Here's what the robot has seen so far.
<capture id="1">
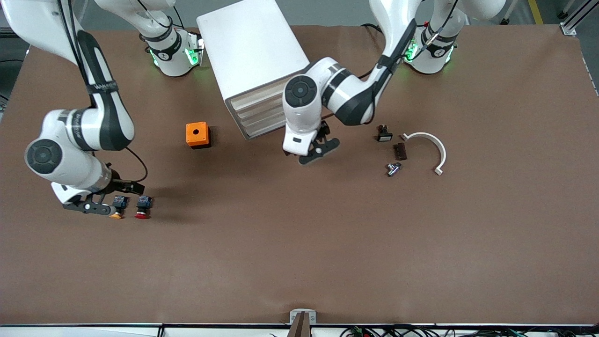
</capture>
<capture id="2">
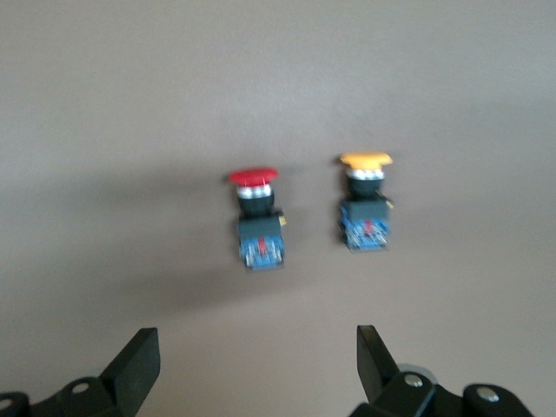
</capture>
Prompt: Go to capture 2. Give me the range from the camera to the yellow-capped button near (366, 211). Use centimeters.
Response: about 26.7 cm

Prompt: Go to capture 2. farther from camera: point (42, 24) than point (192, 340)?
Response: nope

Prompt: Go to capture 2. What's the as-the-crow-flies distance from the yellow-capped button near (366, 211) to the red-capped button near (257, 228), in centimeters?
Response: about 8.7 cm

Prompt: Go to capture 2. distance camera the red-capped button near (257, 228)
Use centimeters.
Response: about 26.2 cm

